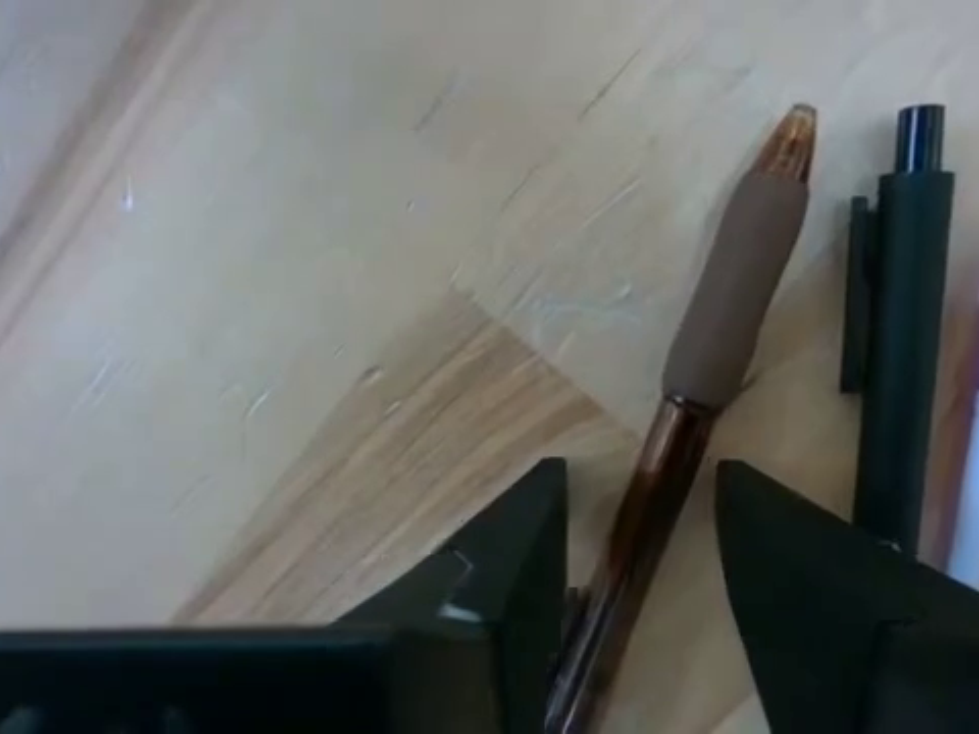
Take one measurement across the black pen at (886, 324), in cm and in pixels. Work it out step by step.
Real size ≈ 1.2 cm
Opposite edges: (846, 321), (939, 330)
Size in pixels = √((939 − 846)² + (330 − 321)²) = 93 px
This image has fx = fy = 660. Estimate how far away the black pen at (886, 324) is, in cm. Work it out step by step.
Depth = focal length × real size / size in pixels = 660 × 1.2 / 93 = 8.5 cm
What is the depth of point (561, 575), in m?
0.093
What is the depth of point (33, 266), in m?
0.093
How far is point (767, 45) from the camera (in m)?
0.086
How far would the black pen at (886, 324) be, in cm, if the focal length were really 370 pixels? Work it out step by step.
Depth = focal length × real size / size in pixels = 370 × 1.2 / 93 = 4.8 cm
